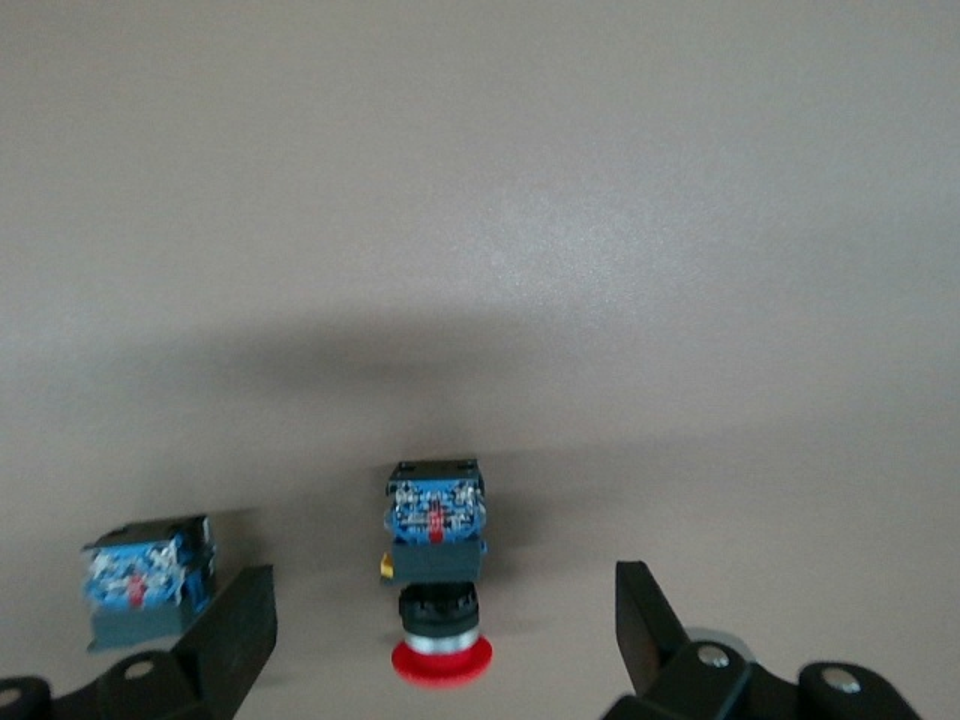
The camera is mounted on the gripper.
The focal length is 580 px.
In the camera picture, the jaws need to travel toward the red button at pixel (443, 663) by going down.
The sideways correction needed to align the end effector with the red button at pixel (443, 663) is 0.004m to the left.
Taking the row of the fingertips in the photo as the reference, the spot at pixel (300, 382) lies above it.
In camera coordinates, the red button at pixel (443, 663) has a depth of 0.213m.
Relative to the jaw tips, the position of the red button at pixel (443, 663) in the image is lower.
